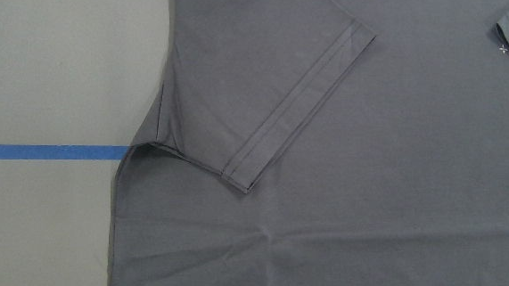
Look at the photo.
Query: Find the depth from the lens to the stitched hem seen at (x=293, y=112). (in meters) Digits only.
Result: 0.32
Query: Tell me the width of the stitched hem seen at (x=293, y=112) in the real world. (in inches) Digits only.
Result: 1
